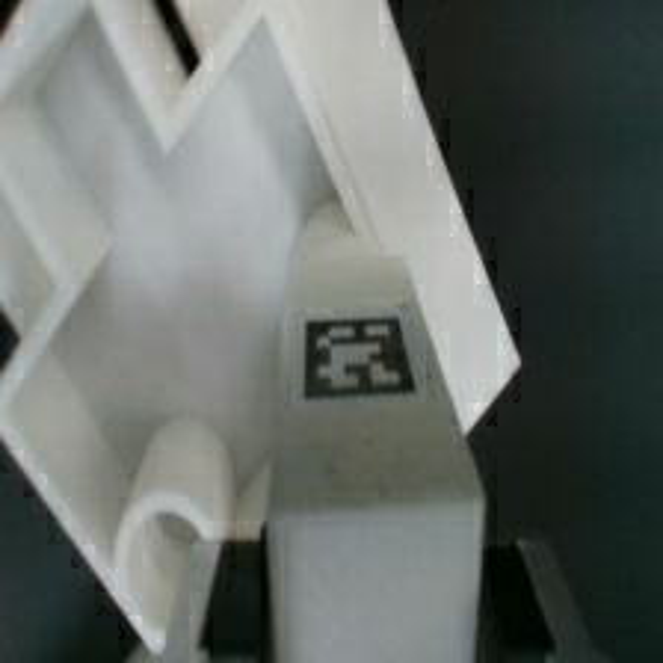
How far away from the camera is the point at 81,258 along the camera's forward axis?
5.34 inches

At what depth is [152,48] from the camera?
13.3cm

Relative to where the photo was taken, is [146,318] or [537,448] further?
[537,448]

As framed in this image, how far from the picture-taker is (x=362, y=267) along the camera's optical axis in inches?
4.98

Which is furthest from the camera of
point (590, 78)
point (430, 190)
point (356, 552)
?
point (590, 78)

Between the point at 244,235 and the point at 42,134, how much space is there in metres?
0.061

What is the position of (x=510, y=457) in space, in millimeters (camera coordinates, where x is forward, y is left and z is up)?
(178, -66, -28)

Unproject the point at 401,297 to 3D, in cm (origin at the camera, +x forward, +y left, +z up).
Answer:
(10.0, -1.4, 0.3)

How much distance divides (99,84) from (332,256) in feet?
0.254

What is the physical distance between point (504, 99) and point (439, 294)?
0.047 metres

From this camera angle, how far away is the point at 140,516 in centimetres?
14.5

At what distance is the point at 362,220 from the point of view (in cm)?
12.7

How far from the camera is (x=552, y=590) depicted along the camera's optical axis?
0.249ft

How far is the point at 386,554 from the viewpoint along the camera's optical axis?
67 mm

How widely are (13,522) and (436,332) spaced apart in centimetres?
15.5

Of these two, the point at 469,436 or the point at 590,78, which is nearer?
the point at 590,78

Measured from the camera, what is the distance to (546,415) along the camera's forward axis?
0.577 feet
